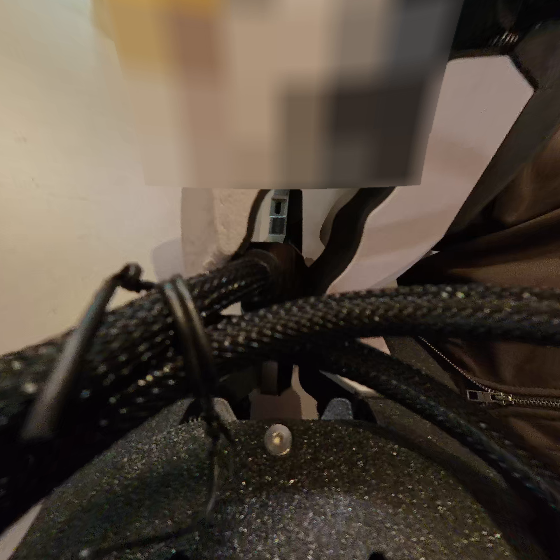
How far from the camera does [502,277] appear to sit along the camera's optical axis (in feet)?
0.736

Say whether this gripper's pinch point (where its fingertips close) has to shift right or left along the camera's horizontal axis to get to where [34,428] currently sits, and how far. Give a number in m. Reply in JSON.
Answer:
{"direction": "left", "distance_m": 0.030}

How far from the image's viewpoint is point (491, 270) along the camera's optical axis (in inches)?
9.17

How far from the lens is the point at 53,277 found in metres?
0.125

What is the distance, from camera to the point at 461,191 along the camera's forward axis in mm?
63

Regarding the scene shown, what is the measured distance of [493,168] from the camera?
2.50 inches

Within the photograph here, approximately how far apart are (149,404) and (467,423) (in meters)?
0.063

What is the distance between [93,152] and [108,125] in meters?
0.034

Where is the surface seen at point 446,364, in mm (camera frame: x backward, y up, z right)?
(-70, -25, 49)

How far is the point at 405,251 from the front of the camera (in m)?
0.065

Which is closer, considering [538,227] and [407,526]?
[407,526]

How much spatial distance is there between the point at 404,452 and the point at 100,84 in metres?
0.303

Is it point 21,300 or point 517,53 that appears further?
point 21,300

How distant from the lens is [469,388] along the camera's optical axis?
2.49 inches

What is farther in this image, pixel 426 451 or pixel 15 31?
pixel 15 31

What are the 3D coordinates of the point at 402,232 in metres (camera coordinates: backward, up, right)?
(-0.063, 0.013, 0.033)

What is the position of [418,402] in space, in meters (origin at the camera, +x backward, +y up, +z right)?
(-0.051, -0.027, 0.030)

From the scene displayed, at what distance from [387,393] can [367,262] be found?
32 millimetres

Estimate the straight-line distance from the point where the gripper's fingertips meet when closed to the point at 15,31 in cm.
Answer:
26.9

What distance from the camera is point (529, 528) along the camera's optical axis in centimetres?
4.2

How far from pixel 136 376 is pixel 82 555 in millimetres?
29

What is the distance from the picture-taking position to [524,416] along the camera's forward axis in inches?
8.05

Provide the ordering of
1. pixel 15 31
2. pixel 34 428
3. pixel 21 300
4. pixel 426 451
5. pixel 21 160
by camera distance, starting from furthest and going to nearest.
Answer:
pixel 15 31 > pixel 21 160 > pixel 21 300 > pixel 426 451 > pixel 34 428

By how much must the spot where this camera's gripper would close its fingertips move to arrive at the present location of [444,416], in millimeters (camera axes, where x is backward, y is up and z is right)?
(94, -39, 36)

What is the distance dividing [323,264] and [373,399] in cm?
4.0

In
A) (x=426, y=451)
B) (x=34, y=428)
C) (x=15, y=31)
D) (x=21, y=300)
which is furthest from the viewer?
(x=15, y=31)

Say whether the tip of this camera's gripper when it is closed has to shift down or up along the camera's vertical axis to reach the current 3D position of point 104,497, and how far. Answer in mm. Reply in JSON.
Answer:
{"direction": "down", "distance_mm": 49}
